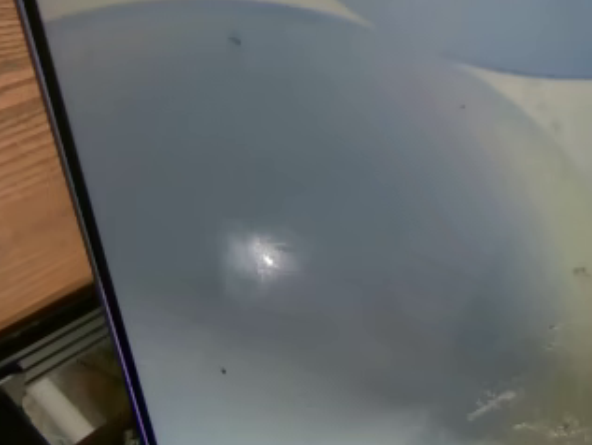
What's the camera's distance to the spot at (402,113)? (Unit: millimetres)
63 millimetres
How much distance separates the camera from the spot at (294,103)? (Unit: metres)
0.064 metres
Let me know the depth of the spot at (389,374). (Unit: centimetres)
7.8 centimetres
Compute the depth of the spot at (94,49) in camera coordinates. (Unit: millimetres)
63 millimetres
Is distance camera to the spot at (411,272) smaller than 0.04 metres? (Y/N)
N
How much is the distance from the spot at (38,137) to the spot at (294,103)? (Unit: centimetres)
26.3 centimetres
